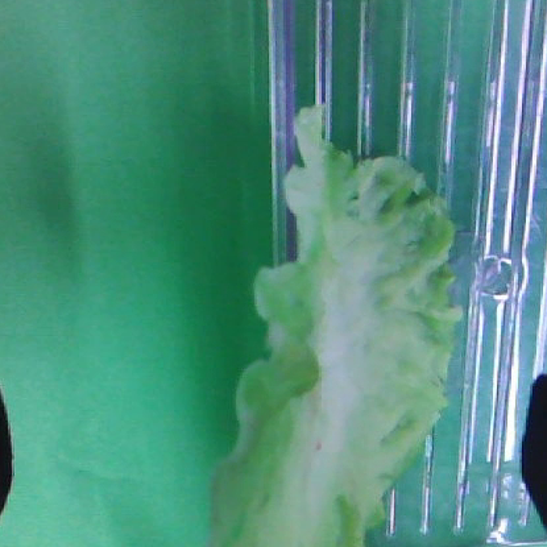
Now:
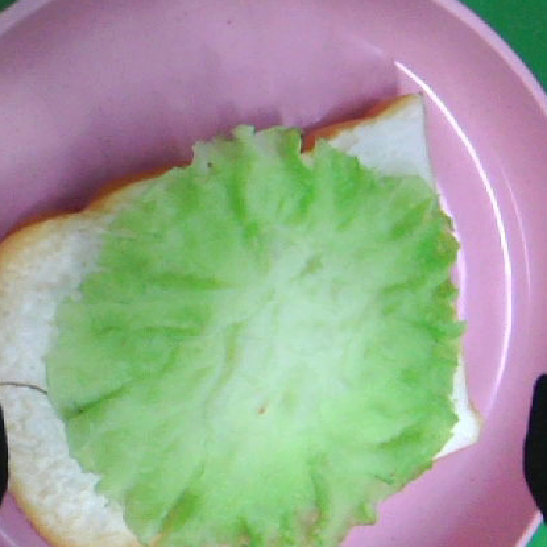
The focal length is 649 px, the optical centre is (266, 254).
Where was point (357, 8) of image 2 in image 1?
out of view
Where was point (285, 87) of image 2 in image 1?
out of view
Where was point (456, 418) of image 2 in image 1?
out of view
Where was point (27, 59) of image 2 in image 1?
out of view
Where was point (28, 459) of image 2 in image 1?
out of view
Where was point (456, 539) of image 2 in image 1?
out of view
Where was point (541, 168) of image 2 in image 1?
out of view
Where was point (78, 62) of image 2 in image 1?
out of view
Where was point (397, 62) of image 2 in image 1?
out of view
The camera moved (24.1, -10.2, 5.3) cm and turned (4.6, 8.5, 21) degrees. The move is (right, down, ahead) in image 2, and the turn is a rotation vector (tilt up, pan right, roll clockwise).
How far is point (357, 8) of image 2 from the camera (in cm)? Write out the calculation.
In image 1: out of view, so can't triangulate
Estimated depth ~ 17.6 cm
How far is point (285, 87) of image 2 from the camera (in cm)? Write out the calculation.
In image 1: out of view, so can't triangulate
Estimated depth ~ 18.6 cm
